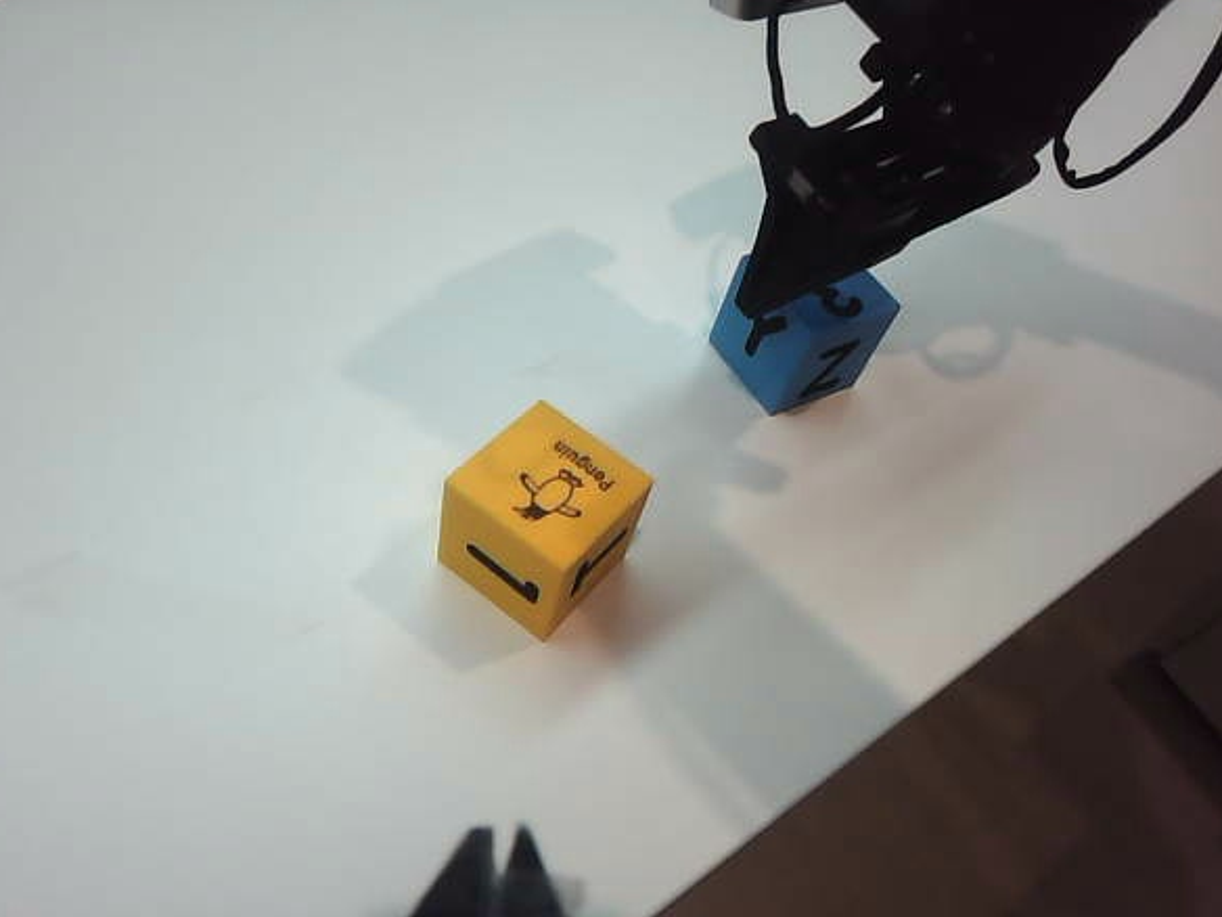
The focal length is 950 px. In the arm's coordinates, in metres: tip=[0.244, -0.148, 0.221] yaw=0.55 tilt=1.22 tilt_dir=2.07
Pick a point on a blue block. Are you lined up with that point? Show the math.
Blue block: pixel (810, 346)
Where the gripper would land if lowered vertically: below the image
Gap right in the image: about 0.115 m
Gap up in the image: about 0.260 m
Image right, in the arm's axes = (cos(yaw), sin(yaw)) = (cos(0.55), sin(0.55)) = (0.853, 0.523)
Image up, in the arm's axes = (-sin(yaw), cos(yaw)) = (-0.523, 0.853)
Move = gap right * image right + gap up * image up = 0.115 * (0.853, 0.523) + 0.260 * (-0.523, 0.853) = (-0.038, 0.282) m
New position = tip + move = (0.244, -0.148) + (-0.038, 0.282) = (0.206, 0.134) m
Distance to move = sqrt((-0.038)^2 + 0.282^2) = 0.285 m
Lined up (within 0.02 m)? 0.285 >= 0.02, so no
